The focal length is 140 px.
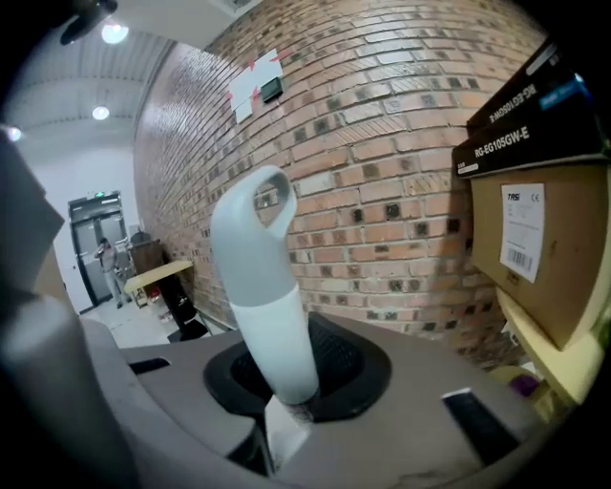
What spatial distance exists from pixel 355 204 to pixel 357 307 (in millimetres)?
359

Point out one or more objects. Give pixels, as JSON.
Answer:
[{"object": "white broom handle", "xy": [263, 296]}]

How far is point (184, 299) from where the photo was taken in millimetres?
1444

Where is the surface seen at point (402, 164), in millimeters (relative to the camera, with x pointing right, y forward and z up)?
(268, 306, 206)

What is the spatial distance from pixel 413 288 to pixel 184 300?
2.158m

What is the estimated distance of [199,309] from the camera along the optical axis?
1415mm

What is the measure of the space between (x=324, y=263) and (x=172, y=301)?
155.4 centimetres

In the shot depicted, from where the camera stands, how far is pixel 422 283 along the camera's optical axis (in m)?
0.355

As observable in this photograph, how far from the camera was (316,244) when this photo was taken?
492 millimetres

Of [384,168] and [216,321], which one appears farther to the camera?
[216,321]

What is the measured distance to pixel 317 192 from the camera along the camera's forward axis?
1.437 ft

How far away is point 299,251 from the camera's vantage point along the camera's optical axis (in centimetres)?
53.2

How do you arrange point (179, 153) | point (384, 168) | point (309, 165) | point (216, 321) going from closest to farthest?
point (384, 168) → point (309, 165) → point (179, 153) → point (216, 321)

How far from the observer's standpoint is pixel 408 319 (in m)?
0.400

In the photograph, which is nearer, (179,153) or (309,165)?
(309,165)

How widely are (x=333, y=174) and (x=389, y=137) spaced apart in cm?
18.9

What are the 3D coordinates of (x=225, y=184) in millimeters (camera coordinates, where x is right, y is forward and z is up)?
(-364, 627, 282)

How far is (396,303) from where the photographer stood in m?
0.409
